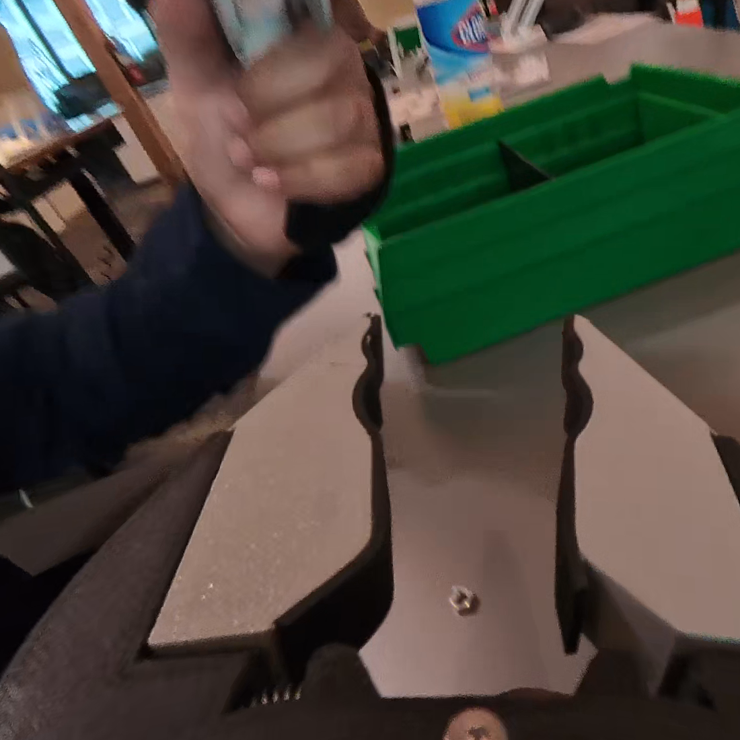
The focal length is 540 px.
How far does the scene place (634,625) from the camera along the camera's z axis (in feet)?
0.199

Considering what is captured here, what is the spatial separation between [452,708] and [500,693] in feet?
0.603

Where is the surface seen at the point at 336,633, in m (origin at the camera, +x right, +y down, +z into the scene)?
(-0.003, 0.033, 0.071)

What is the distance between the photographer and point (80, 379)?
0.373 m

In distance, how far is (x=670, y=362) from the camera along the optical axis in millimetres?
299

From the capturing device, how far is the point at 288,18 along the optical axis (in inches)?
9.08

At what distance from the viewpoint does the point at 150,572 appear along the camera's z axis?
76 millimetres

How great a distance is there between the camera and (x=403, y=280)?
0.344m

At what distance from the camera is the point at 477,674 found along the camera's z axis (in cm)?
21.3

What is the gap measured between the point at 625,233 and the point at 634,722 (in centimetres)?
34.9

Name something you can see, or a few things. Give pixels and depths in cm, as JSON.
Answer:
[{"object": "small silver nut", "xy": [463, 599], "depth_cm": 24.1}, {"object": "wipes canister", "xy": [457, 45], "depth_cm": 68.7}, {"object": "green divided bin", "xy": [569, 212], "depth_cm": 32.4}]

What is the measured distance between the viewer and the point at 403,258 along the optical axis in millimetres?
334

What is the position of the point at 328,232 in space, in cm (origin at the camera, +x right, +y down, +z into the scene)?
(-1.5, -6.4, 25.7)
